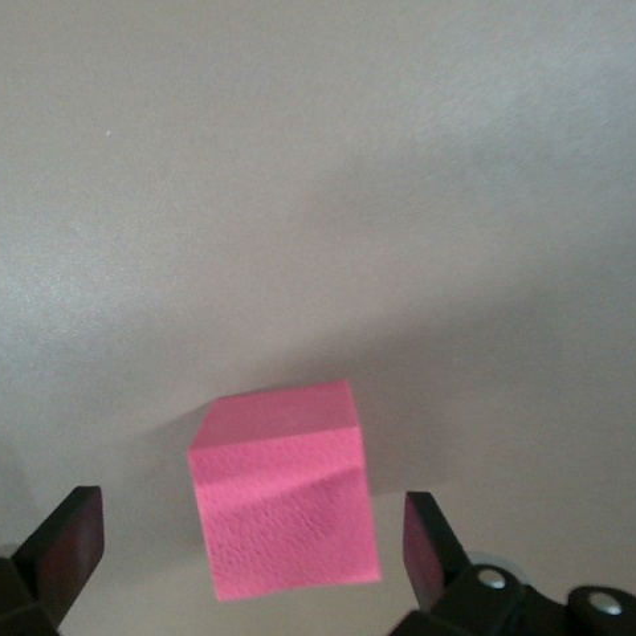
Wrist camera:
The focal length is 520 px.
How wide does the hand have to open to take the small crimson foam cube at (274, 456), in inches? 2.3 in
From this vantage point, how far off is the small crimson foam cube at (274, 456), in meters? 0.173 m
